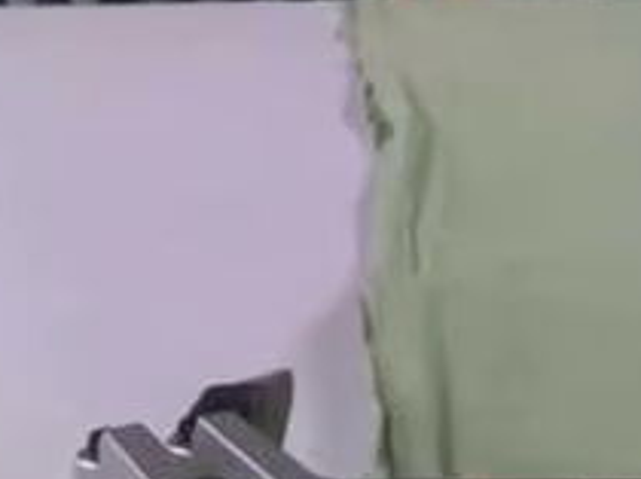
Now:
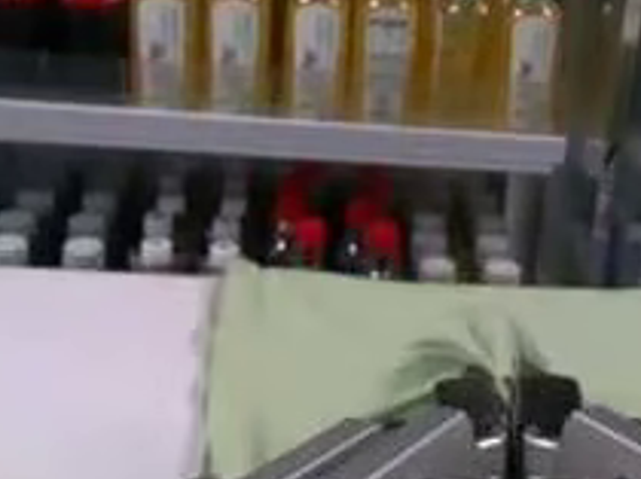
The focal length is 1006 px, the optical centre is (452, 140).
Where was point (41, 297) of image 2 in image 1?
[198, 22]
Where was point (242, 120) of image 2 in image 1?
out of view
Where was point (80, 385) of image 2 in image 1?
[242, 75]
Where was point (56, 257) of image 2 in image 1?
hidden
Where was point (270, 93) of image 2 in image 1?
out of view
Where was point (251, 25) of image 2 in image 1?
out of view
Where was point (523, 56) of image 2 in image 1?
out of view
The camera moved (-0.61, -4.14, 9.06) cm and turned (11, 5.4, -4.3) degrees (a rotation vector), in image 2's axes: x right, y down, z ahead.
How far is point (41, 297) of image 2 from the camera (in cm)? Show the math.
Same point in image 1: (198, 22)
Lens distortion: small
With the camera's turn undone = (198, 22) rotated by (-11, -5.4, 4.3) degrees = (99, 192)
Parallax in y = 192 - 297 = -105 px
Pixels from centre = 192 - 140 = 52 px
Depth = (focal length * move down - pixels from centre * move ahead) / parallax = (1006 * (-4.14) - 52 * 9.06) / (-105) = (-4164.84 - 471.12) / (-105) = -4635.96 / (-105) = 44.2 cm
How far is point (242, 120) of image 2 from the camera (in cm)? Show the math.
Same point in image 1: out of view, so can't triangulate
Depth by eye ≈ 97.6 cm
